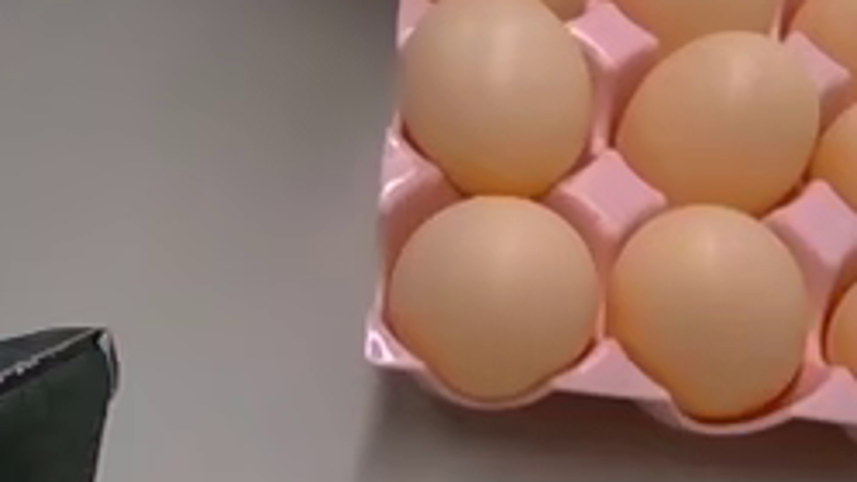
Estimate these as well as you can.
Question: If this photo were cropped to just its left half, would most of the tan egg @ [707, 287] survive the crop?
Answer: no

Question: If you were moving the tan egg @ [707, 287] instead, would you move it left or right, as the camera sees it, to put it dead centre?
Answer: left

